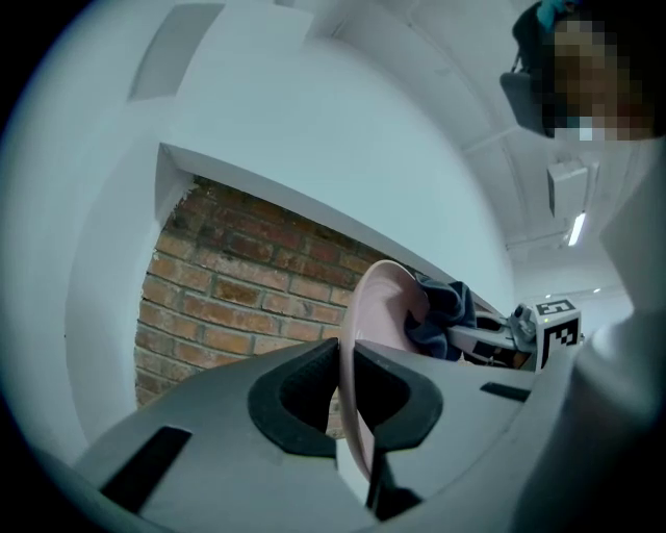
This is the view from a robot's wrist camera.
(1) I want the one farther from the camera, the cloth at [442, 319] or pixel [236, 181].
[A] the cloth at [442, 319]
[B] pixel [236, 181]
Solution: [B]
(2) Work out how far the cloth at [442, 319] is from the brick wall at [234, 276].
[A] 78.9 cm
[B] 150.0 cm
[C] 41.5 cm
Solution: [C]
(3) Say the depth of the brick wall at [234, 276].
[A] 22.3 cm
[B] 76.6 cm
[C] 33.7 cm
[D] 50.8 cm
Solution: [C]
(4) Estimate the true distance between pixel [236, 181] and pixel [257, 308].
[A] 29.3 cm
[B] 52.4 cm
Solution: [A]
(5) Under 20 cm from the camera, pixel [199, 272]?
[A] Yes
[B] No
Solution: [B]
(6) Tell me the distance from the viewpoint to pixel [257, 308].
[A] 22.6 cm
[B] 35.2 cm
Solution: [B]
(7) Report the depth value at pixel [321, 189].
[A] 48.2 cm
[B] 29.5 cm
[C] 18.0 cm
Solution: [B]
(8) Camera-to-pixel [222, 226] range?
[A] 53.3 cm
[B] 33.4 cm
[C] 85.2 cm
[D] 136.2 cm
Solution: [B]
